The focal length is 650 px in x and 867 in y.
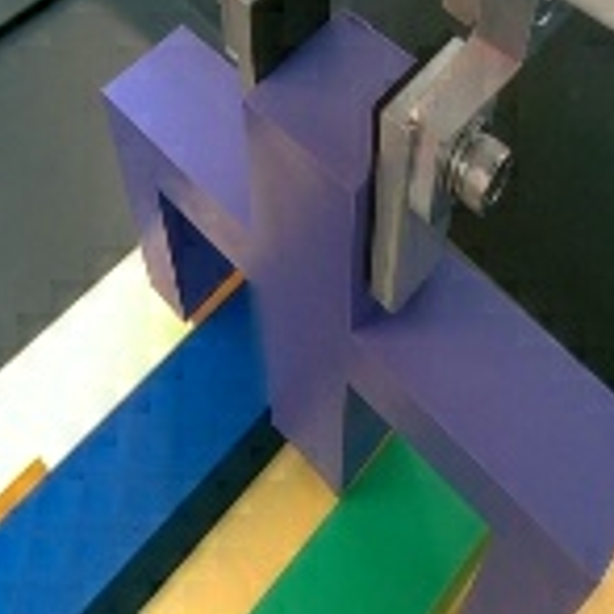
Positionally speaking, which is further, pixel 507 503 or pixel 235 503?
pixel 235 503

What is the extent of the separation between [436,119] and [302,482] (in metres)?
0.143

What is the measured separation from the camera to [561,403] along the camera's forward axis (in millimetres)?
142

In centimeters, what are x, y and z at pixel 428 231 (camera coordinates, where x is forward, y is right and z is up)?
(13.5, 2.5, 1.2)

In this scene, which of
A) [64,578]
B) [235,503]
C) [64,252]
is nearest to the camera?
[64,578]

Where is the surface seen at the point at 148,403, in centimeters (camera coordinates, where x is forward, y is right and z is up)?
(21.8, -5.3, -2.4)

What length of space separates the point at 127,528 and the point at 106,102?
96 mm

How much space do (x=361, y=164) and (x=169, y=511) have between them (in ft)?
0.374

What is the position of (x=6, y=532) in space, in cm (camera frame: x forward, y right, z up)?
(19.8, -9.3, -5.2)

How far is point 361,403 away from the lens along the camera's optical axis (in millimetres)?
178

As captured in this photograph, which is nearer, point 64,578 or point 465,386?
point 465,386

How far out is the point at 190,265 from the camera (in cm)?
22.5

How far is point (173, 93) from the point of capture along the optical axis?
0.623 ft

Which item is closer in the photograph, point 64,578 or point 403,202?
point 403,202

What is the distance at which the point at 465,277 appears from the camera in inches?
6.18

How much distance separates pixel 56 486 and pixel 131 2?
324 millimetres

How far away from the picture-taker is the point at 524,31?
10.6 centimetres

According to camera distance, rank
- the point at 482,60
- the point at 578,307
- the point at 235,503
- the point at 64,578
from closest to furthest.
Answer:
the point at 482,60
the point at 64,578
the point at 235,503
the point at 578,307

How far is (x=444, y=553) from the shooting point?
192 mm

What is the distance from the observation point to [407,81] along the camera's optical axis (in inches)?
4.82

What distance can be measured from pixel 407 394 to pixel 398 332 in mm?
12

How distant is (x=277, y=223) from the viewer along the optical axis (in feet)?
0.493
